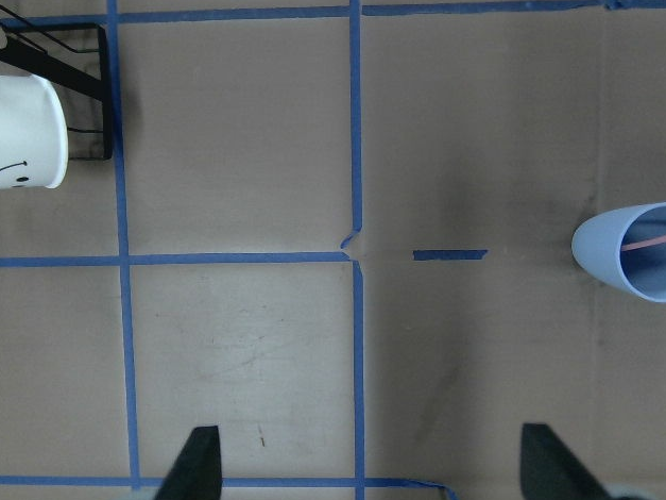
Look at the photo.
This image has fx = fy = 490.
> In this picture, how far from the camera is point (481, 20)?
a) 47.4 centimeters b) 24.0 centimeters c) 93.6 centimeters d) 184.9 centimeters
a
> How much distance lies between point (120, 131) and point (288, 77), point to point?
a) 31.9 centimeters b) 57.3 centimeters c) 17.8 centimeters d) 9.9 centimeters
c
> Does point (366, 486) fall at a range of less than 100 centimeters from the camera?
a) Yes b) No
a
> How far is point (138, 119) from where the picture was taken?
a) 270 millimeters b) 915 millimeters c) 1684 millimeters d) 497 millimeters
d
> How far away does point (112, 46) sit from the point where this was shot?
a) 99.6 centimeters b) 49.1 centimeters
b
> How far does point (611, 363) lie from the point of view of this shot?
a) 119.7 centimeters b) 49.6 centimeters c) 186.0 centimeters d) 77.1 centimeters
b
